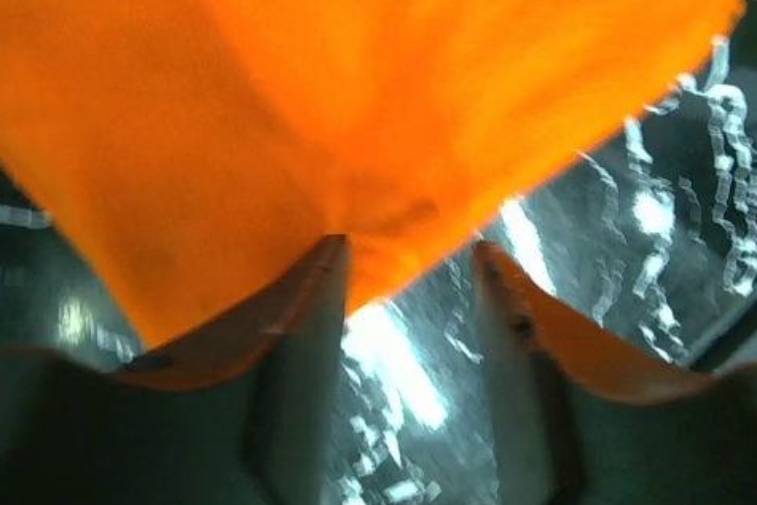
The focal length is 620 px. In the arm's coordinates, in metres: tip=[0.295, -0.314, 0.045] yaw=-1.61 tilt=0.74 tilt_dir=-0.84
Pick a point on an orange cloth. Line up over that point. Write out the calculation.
Orange cloth: pixel (244, 21)
Spot straight below the gripper: (375, 228)
Error right in the image ≈ -0.028 m
Error up in the image ≈ 0.054 m
Image right, in the arm's axes = (cos(yaw), sin(yaw)) = (cos(-1.61), sin(-1.61)) = (-0.039, -0.999)
Image up, in the arm's axes = (-sin(yaw), cos(yaw)) = (0.999, -0.039)
Move = error right · image right + error up · image up = -0.028 · (-0.039, -0.999) + 0.054 · (0.999, -0.039) = (0.055, 0.026) m
Goal = tip + move = (0.295, -0.314) + (0.055, 0.026) = (0.350, -0.288) m
Distance to move = √(0.055² + 0.026²) = 0.061 m
Already lined up (within 0.02 m)? 0.061 ≥ 0.02, so no
